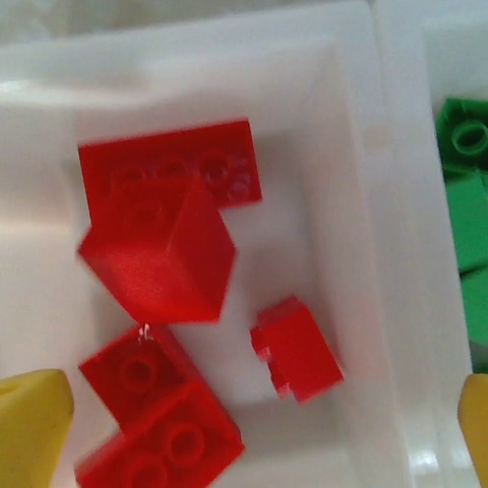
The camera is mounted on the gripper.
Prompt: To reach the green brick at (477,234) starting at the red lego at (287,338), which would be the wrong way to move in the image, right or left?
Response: left

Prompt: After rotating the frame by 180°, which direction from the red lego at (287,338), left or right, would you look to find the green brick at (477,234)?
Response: left

